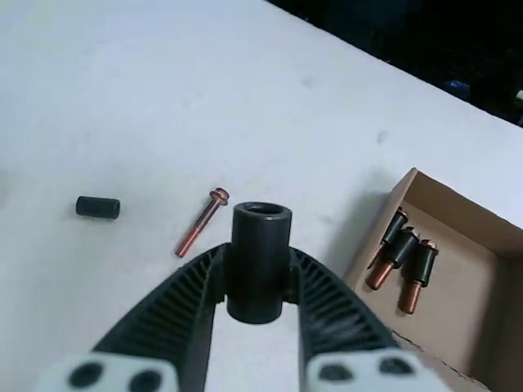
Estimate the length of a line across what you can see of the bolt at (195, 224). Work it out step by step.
Physical size ≈ 7.1 cm
Edge pixels: (176, 249), (225, 190)
Size in pixels = √((225 − 176)² + (249 − 190)²) = 77 px
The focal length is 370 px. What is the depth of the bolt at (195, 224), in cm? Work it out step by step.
Depth = focal length × physical size ÷ size in pixels = 370 × 7.1 ÷ 77 = 34.1 cm
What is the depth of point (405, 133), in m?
0.432
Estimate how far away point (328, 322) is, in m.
0.092
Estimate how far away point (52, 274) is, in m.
0.309
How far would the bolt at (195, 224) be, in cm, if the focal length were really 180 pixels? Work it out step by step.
Depth = focal length × physical size ÷ size in pixels = 180 × 7.1 ÷ 77 = 16.6 cm
